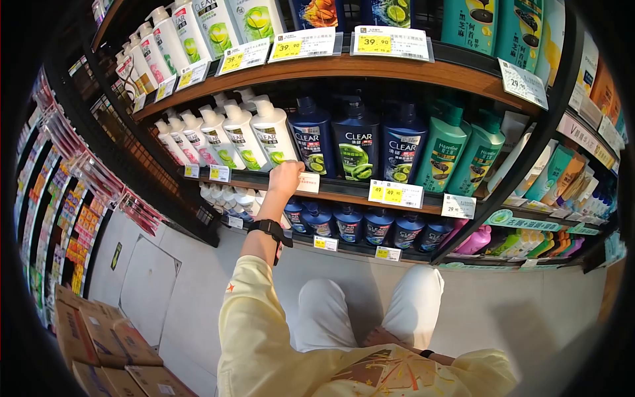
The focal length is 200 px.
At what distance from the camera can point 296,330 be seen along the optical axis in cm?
49.2

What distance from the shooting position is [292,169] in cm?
41.9

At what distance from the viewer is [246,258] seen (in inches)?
10.91

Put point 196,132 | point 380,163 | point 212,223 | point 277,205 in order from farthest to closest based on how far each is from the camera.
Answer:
point 212,223 → point 196,132 → point 380,163 → point 277,205

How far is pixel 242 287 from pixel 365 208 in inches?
16.93

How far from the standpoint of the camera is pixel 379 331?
433mm

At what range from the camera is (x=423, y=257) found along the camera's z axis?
673 millimetres

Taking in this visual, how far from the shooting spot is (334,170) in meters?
0.505

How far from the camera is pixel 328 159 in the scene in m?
0.458

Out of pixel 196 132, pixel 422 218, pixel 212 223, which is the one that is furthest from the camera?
pixel 212 223

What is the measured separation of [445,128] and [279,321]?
0.402m

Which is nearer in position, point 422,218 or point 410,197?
point 410,197

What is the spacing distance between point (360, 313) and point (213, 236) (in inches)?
31.40

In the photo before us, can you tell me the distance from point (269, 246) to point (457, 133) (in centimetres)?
37.5

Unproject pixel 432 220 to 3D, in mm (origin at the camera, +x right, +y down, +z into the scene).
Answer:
(328, 76, 547)

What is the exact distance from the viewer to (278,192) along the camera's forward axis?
0.392m

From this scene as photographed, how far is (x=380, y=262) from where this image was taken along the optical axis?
2.591ft

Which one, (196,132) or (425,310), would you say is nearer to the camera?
(425,310)

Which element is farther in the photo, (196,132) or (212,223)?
(212,223)

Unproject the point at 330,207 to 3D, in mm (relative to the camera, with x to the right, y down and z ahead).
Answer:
(22, 38, 623)

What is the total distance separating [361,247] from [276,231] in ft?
1.613

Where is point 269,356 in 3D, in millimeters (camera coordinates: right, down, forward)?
(-58, 173, 161)

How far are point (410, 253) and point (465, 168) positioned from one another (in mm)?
433
